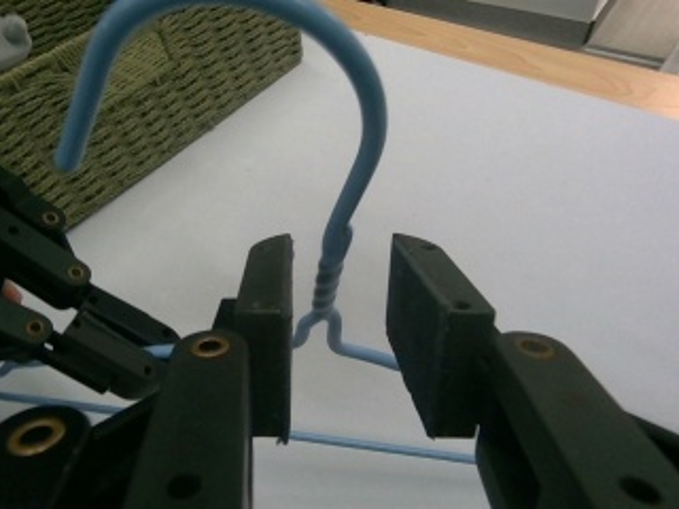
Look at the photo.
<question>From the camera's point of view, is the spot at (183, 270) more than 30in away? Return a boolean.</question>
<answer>false</answer>
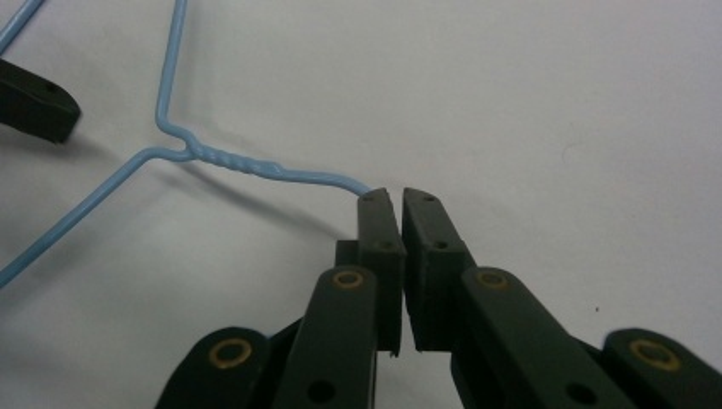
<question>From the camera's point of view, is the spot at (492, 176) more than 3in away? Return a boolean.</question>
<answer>true</answer>
